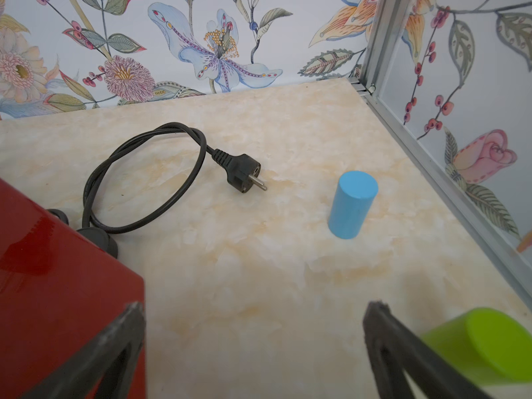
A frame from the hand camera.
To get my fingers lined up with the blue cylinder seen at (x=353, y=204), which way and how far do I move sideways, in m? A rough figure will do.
Close to 0.08 m to the right.
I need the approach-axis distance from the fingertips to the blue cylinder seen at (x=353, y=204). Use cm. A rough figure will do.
9 cm along the approach axis.
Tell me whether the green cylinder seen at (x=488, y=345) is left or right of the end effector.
Right, as far as I can tell.
